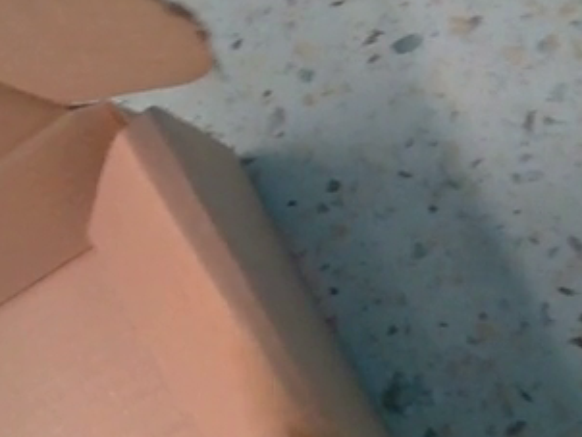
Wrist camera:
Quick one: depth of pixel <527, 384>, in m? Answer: The depth is 0.128 m.
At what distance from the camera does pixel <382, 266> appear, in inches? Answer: Around 5.4 in.
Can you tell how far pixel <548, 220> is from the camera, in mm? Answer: Somewhere near 128 mm.
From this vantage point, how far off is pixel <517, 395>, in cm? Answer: The depth is 12.8 cm.
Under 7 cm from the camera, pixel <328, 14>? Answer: No.
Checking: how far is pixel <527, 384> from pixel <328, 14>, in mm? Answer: approx 77 mm
